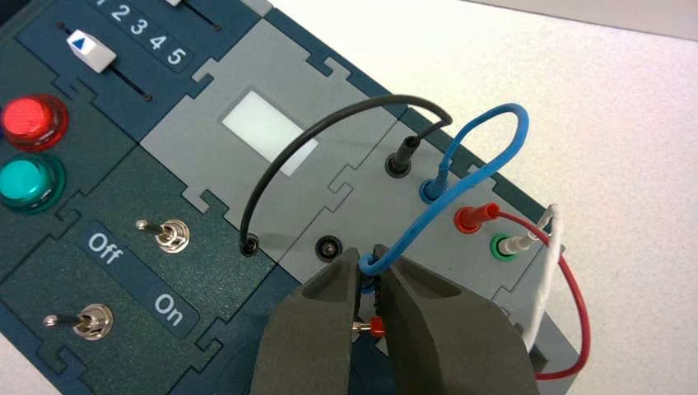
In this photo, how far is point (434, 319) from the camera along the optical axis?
0.077 m

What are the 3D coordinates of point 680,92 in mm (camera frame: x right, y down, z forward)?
(276, -88, 285)

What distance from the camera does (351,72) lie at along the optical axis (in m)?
0.194

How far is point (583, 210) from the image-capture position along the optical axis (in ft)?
0.872

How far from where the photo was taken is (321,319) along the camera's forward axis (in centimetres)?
7.8

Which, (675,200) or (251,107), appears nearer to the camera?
(251,107)

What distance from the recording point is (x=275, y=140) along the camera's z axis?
0.186 metres

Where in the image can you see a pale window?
(267, 132)

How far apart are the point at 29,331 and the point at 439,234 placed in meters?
0.204

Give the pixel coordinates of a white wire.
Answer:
[546, 272]

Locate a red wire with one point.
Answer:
(572,288)

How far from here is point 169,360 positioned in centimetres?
16.4

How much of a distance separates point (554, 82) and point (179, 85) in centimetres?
28.2

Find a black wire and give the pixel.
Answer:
(320, 125)

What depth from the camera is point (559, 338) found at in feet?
0.552

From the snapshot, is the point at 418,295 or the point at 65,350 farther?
the point at 65,350

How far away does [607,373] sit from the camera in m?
0.244

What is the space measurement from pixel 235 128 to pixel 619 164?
288 mm

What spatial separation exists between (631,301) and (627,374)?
5.0 cm

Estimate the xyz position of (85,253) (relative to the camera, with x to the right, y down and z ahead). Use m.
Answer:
(-0.129, 0.027, 0.173)

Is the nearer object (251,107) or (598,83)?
(251,107)
